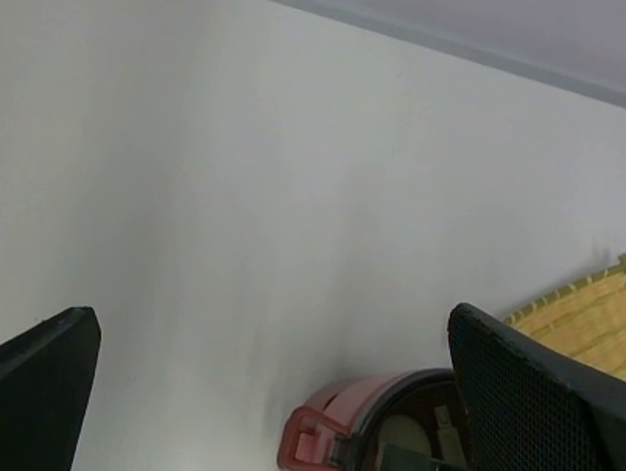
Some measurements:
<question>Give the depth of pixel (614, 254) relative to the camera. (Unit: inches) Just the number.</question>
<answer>26</answer>
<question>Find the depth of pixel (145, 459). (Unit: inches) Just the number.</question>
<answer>19</answer>
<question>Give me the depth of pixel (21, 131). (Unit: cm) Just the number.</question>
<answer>52</answer>
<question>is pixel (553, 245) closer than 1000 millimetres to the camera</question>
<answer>Yes</answer>
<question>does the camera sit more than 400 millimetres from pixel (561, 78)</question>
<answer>Yes</answer>
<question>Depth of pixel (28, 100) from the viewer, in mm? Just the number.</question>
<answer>534</answer>
